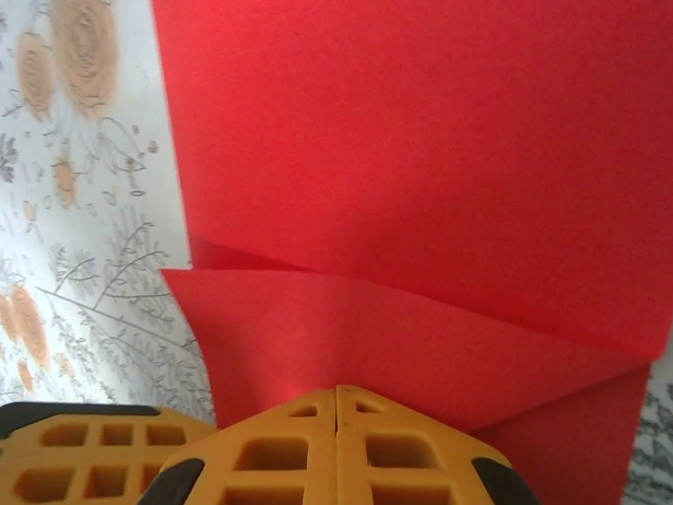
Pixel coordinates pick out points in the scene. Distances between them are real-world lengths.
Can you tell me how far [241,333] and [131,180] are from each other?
61mm

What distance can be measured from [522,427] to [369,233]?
0.135 ft

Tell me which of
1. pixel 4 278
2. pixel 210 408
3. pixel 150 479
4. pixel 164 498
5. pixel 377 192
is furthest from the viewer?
pixel 4 278

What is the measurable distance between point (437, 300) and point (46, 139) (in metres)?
0.161

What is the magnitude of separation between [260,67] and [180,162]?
0.124 ft

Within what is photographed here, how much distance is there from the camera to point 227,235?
0.347 feet

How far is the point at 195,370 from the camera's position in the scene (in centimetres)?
13.3

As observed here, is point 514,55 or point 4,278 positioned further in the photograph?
point 4,278

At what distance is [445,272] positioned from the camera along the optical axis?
72 mm

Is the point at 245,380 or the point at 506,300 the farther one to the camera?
the point at 245,380

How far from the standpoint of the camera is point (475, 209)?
0.216 feet

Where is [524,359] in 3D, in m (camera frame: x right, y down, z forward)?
(0.029, 0.016, 0.066)

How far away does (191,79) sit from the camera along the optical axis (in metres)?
0.100

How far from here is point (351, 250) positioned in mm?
83

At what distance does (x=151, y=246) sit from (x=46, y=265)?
0.097 m

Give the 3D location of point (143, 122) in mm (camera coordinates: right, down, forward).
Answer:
(-53, -36, 118)

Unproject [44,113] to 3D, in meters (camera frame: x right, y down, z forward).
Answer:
(-0.107, -0.051, 0.156)

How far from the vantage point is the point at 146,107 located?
0.115m

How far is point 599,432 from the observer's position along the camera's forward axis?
0.205ft

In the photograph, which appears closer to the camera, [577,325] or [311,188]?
[577,325]

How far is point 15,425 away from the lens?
0.104 meters

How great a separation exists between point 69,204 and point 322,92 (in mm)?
130

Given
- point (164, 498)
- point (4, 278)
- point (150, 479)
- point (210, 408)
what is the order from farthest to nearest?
1. point (4, 278)
2. point (210, 408)
3. point (150, 479)
4. point (164, 498)
